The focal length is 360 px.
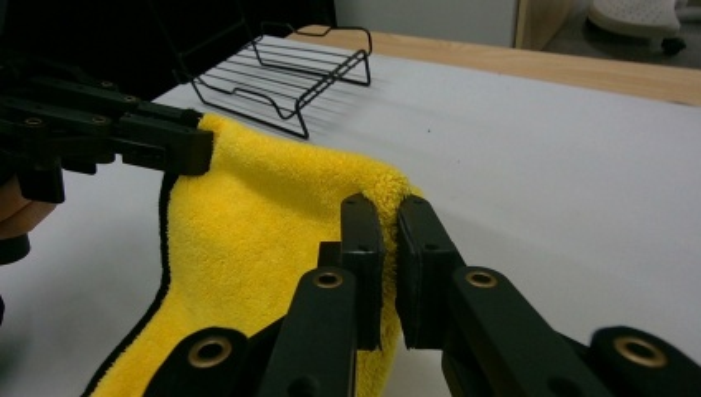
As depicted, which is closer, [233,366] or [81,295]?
[233,366]

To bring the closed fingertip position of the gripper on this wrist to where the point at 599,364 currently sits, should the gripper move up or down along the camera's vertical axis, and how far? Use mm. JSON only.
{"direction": "down", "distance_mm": 18}

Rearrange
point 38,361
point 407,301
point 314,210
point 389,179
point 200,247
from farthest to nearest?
1. point 38,361
2. point 200,247
3. point 314,210
4. point 389,179
5. point 407,301

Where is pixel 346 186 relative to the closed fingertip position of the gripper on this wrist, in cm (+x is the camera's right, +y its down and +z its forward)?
(-1.0, -1.1, 0.4)

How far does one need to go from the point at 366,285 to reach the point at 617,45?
186.0 centimetres

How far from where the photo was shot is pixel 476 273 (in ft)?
0.23

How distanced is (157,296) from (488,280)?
25.7 centimetres

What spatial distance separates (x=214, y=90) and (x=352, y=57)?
8.81 inches

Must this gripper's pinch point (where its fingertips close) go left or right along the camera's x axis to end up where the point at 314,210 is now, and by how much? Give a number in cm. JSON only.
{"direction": "left", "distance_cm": 2.2}

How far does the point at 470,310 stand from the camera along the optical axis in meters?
0.06

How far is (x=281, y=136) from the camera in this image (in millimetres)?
378

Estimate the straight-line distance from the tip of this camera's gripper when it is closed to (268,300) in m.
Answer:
0.06

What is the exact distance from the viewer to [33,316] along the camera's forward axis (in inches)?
10.72

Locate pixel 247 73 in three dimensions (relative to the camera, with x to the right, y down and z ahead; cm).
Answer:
(-14.6, -17.8, 51.0)

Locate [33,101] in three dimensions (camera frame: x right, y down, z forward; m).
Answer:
(-0.142, -0.043, 0.160)

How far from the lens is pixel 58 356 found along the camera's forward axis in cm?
24.3

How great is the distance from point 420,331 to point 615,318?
0.17m

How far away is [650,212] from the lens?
8.85 inches

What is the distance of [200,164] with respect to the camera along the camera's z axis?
176mm

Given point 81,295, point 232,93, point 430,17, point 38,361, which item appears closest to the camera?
point 38,361

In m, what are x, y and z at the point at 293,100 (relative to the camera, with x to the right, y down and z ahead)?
(-0.067, -0.118, 0.429)

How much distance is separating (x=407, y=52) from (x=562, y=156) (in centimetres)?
28.6

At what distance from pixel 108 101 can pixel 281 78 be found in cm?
31.9

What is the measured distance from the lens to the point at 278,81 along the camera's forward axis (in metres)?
0.47

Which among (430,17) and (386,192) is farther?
(430,17)

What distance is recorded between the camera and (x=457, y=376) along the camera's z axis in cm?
6.8

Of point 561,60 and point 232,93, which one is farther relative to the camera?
point 232,93
